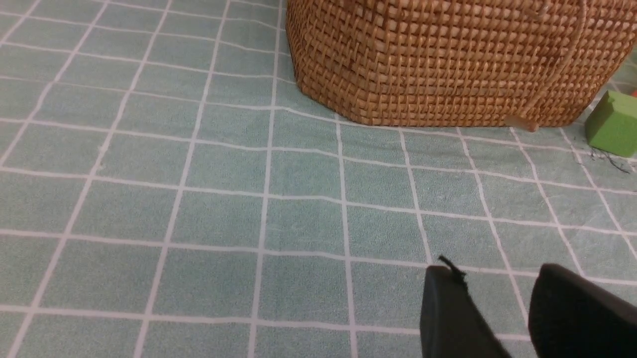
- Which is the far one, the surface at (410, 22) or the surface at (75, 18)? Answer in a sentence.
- Between the surface at (410, 22) and the surface at (75, 18), the greater distance from the camera belongs to the surface at (75, 18).
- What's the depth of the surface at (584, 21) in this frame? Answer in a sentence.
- The camera depth at the surface at (584, 21) is 0.290 m.
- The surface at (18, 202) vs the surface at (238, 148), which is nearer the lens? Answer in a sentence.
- The surface at (18, 202) and the surface at (238, 148) differ in depth, and the closer of them is the surface at (18, 202).
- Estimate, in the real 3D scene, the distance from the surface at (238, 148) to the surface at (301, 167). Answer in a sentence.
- The actual distance between the surface at (238, 148) and the surface at (301, 167) is close to 0.042 m.
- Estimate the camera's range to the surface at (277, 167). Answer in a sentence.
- Looking through the camera, the surface at (277, 167) is about 0.283 m away.
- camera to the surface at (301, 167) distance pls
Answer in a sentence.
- The surface at (301, 167) is at a depth of 0.288 m.
